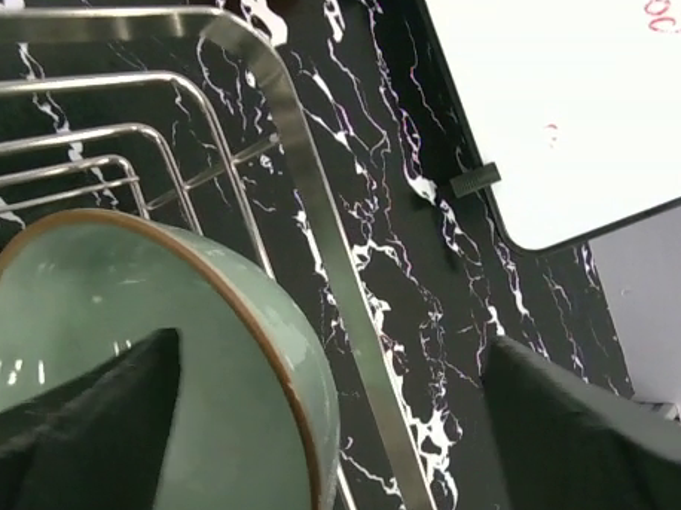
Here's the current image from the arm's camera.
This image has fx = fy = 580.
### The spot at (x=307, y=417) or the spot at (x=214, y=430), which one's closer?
spot at (x=307, y=417)

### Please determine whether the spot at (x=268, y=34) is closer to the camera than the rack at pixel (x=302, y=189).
no

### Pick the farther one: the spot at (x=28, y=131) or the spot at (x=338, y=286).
spot at (x=28, y=131)

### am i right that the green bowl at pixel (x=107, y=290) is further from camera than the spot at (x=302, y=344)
yes

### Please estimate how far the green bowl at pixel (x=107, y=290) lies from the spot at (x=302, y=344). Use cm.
6.9

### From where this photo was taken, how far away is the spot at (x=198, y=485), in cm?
16.7

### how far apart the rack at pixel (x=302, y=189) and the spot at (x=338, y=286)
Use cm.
3.2

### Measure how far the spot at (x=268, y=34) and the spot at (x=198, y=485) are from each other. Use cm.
23.9

